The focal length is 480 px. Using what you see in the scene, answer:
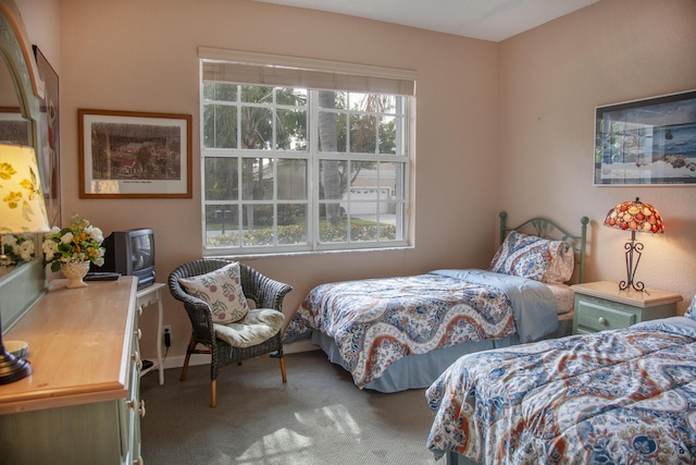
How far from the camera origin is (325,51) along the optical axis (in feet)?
13.1

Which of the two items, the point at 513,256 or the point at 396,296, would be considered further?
the point at 513,256

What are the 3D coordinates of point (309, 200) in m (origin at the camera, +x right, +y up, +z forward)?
(-0.33, 0.27, 4.12)

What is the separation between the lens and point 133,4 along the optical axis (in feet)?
11.1

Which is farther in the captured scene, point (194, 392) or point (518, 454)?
point (194, 392)

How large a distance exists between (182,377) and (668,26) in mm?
4150

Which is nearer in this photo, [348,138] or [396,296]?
[396,296]

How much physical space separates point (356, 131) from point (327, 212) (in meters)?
0.78

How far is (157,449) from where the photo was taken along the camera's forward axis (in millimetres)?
2477

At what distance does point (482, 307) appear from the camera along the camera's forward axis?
348 centimetres

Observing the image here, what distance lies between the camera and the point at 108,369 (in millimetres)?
1242

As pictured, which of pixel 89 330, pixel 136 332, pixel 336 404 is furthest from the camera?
pixel 336 404

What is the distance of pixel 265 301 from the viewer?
349cm

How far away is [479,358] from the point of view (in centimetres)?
209

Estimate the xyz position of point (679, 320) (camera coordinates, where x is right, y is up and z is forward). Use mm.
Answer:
(1784, -475, 2578)

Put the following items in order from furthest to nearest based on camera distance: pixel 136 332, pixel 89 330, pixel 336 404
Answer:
1. pixel 336 404
2. pixel 136 332
3. pixel 89 330

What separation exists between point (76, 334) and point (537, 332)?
3091mm

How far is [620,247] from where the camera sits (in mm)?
3646

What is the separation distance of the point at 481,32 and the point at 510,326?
2.70 metres

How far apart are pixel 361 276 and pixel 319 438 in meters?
1.85

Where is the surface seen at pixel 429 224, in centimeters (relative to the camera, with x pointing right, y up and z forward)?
(77, 7, 454)

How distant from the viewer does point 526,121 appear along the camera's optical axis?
447 centimetres

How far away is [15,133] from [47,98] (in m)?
1.04
